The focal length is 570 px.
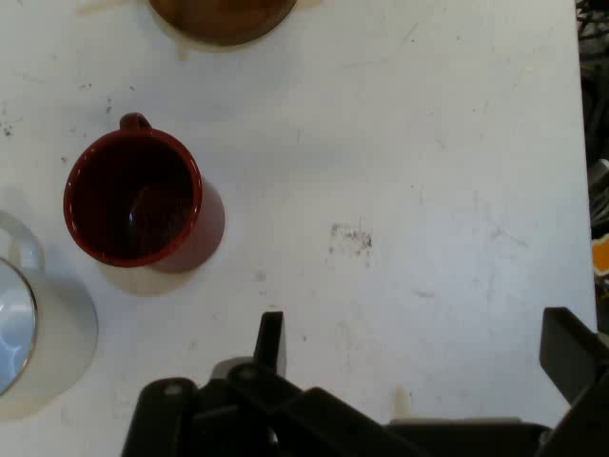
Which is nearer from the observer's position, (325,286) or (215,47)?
(325,286)

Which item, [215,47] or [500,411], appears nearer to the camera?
[500,411]

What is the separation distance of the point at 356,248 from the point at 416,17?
0.676 feet

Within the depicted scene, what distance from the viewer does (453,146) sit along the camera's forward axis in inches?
18.47

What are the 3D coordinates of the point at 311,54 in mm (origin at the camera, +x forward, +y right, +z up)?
(502, 6, 150)

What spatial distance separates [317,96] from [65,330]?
0.272 metres

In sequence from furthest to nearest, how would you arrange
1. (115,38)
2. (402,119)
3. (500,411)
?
(115,38)
(402,119)
(500,411)

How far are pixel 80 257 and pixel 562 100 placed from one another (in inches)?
16.46

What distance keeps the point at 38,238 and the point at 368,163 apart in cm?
29.1

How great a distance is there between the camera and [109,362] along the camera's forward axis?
471 mm

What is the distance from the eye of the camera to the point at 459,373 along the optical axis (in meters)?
0.435

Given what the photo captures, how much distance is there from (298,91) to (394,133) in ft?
0.299

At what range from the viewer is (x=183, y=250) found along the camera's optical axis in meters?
0.445

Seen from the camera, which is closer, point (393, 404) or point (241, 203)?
point (393, 404)

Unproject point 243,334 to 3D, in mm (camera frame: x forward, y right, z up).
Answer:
(461, -50, -86)

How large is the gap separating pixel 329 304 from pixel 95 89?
0.941 feet

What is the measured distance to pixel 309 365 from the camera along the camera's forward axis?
1.476ft

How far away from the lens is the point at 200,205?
1.295 ft

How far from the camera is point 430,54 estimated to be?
0.487 metres

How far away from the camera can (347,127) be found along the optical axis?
485 millimetres

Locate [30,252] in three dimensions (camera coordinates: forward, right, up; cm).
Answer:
(49.7, -23.5, -2.1)

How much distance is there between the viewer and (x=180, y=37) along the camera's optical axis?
522mm

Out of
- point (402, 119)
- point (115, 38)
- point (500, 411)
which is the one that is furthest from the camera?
point (115, 38)
